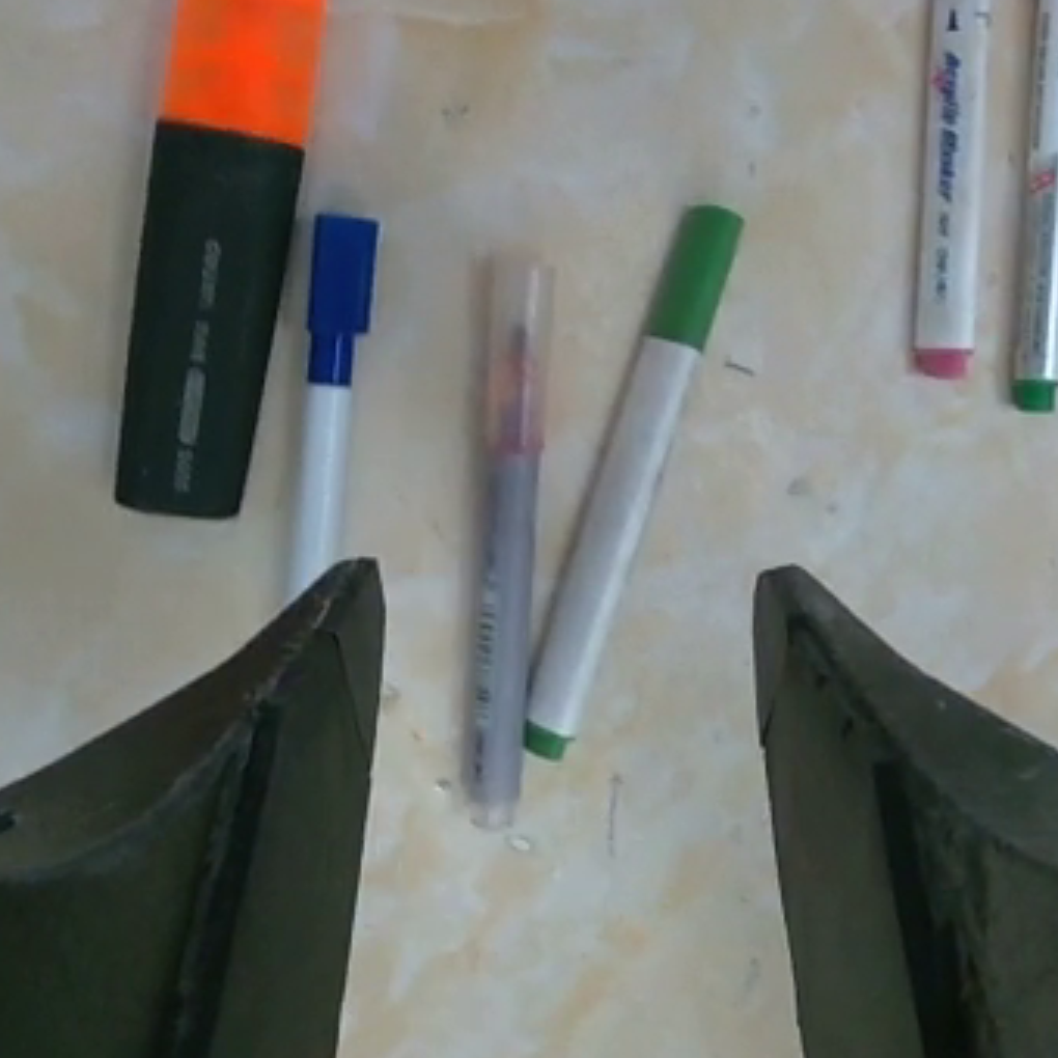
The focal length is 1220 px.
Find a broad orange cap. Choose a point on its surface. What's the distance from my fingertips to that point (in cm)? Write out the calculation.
Where the fingertips would meet: at (574, 600), depth ≈ 14.9 cm
Broad orange cap: at (241, 38), depth ≈ 22.1 cm
Ahead = object depth − fingertip depth = 22.1 − 14.9 = 7.2 cm
Right of the fingertips ≈ -6.0 cm
Down from the fingertips ≈ -9.3 cm
Distance = √(ahead² + right² + down²) = √(7.2² + (-6.0)² + (-9.3)²) = 13.2 cm
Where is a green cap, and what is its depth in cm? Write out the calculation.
Pixel: (701, 272)
Edge pixels: (673, 342), (716, 205)
Size in pixels = √((716 − 673)² + (342 − 205)²) = 144 px
Real size ≈ 3.0 cm
Distance = focal length × real size / size in pixels = 1220 × 3.0 / 144 = 25.4 cm
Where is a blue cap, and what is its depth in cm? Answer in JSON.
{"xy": [343, 290], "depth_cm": 23.4}
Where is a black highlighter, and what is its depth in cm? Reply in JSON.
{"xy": [194, 350], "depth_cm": 22.6}
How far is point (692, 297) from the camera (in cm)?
25.6
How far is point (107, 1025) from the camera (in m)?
0.063
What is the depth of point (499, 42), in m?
0.249
